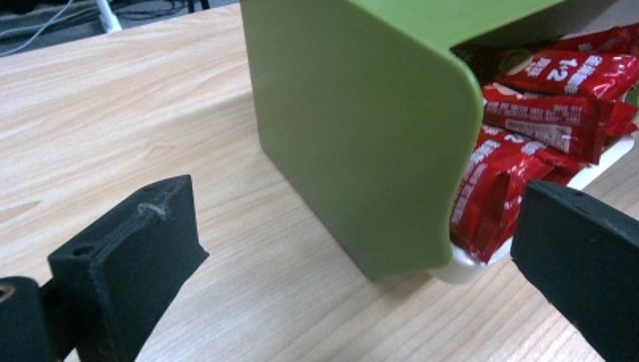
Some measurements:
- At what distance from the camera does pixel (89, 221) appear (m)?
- Approximately 0.199 m.
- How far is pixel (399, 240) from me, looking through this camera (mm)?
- Approximately 136 mm.
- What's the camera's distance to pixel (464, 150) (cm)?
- Approximately 8.9 cm.
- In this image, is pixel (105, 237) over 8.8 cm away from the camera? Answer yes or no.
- No.
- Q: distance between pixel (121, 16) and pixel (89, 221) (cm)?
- Approximately 184.5 cm.
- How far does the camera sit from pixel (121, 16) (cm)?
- Approximately 164.0 cm.
